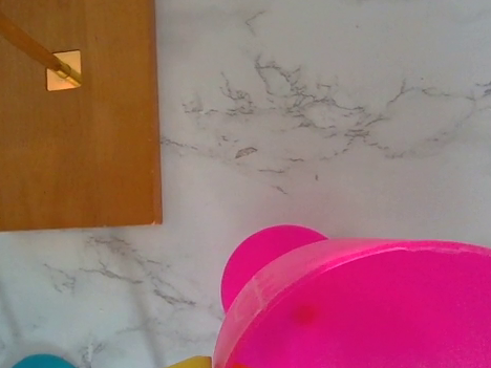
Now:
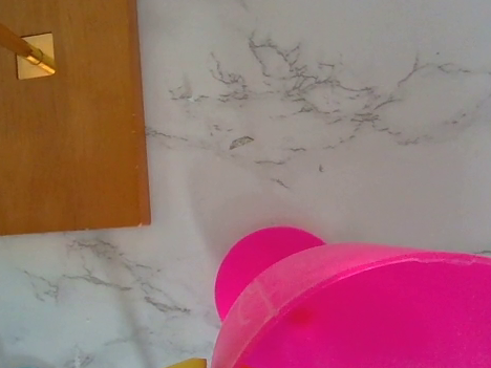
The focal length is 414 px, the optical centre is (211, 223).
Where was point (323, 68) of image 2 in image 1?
[321, 88]
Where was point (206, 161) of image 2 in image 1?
[213, 169]
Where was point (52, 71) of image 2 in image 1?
[79, 84]
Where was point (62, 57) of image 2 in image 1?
[88, 72]
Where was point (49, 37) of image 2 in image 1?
[77, 54]
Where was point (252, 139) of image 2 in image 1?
[255, 150]
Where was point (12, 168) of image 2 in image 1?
[38, 169]
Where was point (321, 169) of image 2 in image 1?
[317, 178]
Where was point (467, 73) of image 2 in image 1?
[448, 97]
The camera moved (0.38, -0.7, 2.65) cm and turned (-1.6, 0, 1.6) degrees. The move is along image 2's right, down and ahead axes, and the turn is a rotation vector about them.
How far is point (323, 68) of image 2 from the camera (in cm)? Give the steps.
Match in image 1: (321, 88)
Lens distortion: small
Corrected for the turn = (321, 88) rotated by (1.6, 0, -1.6) degrees = (318, 72)
Parallax in x = 318 − 323 = -5 px, too small to triangulate
Depth ≈ 23.5 cm
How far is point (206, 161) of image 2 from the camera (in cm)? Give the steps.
Match in image 1: (213, 169)
Lens distortion: small
Corrected for the turn = (213, 169) rotated by (1.6, 0, -1.6) degrees = (211, 157)
Parallax in x = 211 − 206 = 5 px, too small to triangulate
Depth ≈ 24.8 cm
